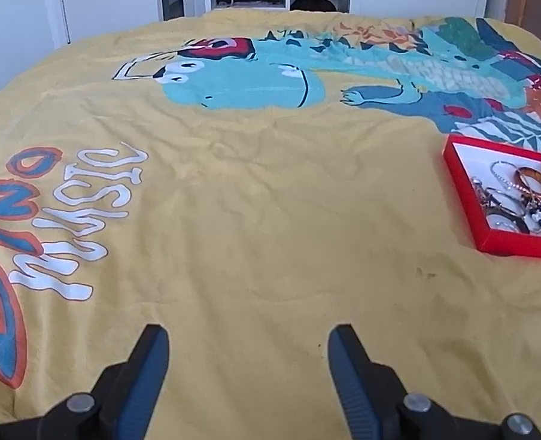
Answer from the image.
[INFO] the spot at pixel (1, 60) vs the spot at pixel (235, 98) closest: spot at pixel (235, 98)
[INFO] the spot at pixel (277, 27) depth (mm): 1031
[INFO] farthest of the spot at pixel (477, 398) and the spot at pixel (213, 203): spot at pixel (213, 203)
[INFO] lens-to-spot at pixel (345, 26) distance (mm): 1112
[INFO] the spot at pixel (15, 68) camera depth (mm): 1642
